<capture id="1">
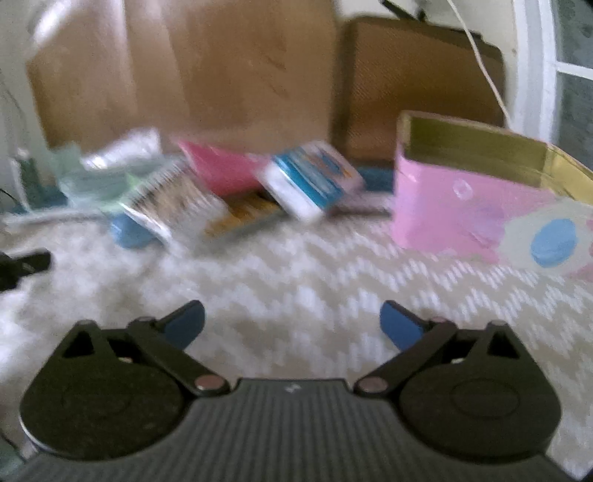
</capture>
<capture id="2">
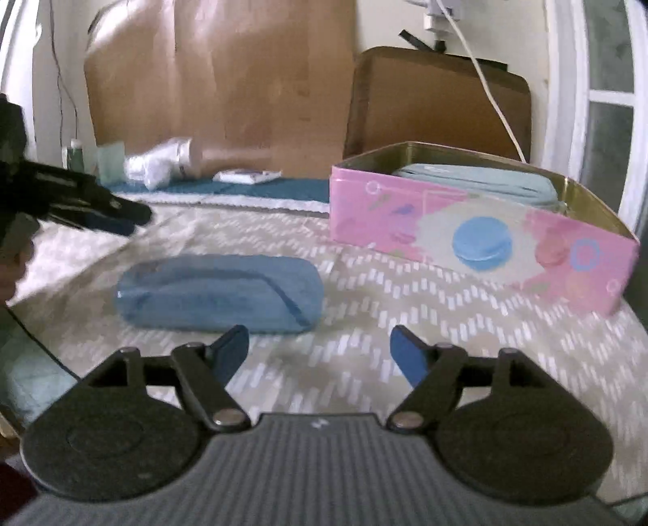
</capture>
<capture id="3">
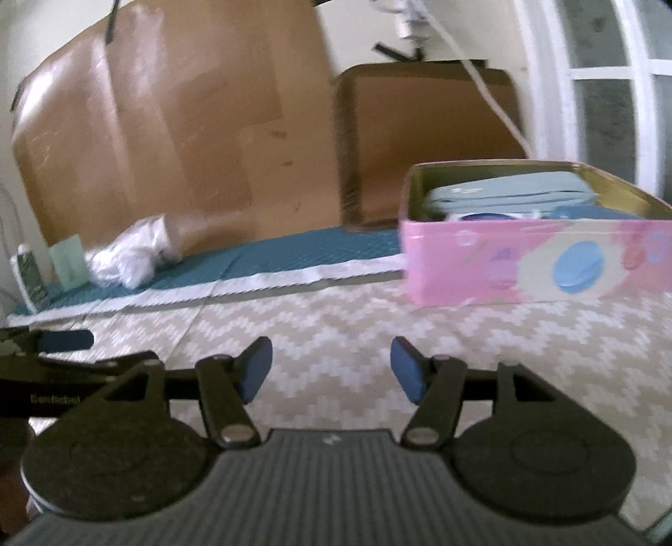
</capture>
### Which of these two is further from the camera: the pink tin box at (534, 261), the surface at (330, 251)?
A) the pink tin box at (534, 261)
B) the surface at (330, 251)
B

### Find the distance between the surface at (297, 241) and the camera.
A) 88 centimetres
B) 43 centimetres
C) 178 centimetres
B

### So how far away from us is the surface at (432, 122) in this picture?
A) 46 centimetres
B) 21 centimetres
A

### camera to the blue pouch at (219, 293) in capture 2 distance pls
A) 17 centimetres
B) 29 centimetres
A

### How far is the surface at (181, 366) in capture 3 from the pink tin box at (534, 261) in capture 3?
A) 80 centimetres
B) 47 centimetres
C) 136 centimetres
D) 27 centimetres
D

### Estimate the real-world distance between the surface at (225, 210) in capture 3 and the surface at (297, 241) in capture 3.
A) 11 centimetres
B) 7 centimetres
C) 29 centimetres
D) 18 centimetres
D

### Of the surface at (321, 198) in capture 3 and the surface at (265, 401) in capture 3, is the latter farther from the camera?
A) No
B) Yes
A

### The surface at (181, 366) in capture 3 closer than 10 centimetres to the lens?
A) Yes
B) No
B

